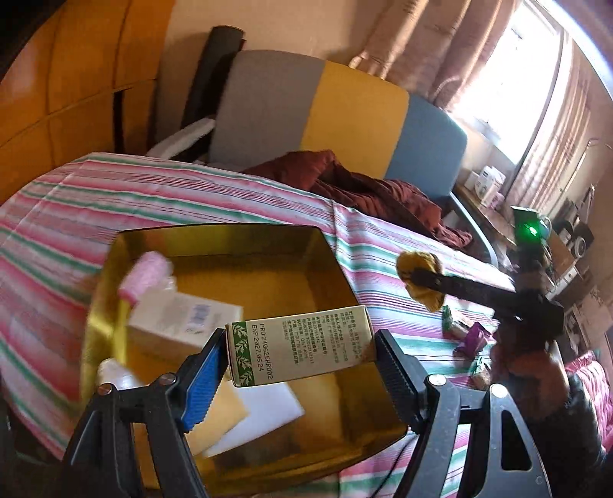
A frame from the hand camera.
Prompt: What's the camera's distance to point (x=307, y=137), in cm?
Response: Somewhere near 84.2 cm.

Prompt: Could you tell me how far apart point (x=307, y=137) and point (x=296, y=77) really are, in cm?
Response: It's about 26.7 cm.

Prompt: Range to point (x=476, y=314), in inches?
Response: The camera is 15.4 in from point (x=476, y=314).

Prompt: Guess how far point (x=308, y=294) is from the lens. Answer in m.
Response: Roughly 0.309 m from the viewpoint.

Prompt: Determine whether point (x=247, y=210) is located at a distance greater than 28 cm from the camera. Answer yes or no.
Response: yes

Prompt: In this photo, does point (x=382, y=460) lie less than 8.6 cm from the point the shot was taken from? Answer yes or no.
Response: no

